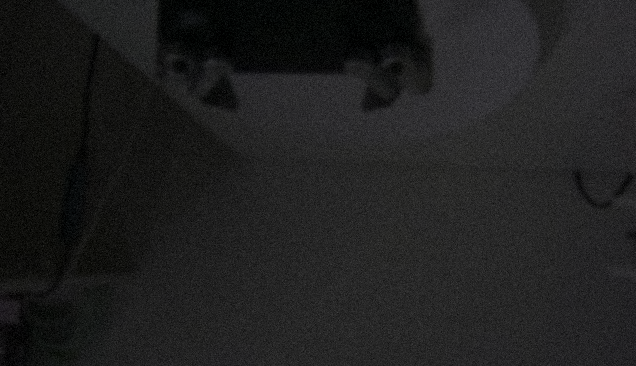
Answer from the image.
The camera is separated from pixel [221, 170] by 74 cm.
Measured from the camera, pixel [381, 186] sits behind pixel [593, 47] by 37 cm.
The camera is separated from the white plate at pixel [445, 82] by 35 cm.
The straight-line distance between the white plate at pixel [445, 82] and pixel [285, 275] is 47 cm.
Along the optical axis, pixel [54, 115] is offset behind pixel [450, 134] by 35 cm.
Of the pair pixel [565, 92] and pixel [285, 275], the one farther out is pixel [285, 275].
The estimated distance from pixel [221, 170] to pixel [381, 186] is 36 cm.
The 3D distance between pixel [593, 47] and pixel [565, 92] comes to 8 cm.
